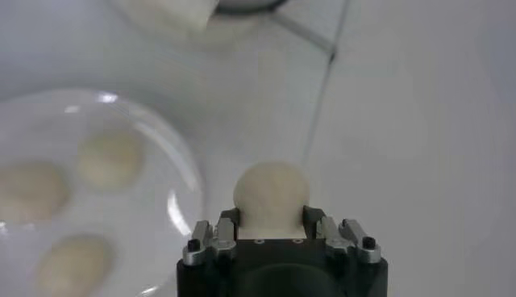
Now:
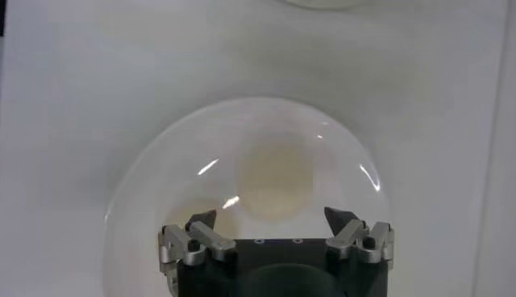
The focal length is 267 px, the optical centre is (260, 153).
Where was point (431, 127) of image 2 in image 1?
[254, 146]
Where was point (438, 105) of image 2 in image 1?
[262, 132]
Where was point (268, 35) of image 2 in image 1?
[131, 51]
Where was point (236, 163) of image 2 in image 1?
[80, 138]
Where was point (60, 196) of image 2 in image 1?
out of view
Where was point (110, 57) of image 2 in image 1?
out of view
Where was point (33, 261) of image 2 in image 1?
out of view
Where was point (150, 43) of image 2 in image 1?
[21, 29]
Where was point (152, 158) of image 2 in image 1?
out of view
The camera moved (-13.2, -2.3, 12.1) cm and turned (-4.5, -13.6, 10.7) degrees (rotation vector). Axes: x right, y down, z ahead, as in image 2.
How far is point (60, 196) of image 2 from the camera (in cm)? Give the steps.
In image 1: out of view, so can't triangulate
Depth ≈ 24.9 cm
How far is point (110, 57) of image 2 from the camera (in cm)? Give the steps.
In image 1: out of view, so can't triangulate
Depth ≈ 25.6 cm
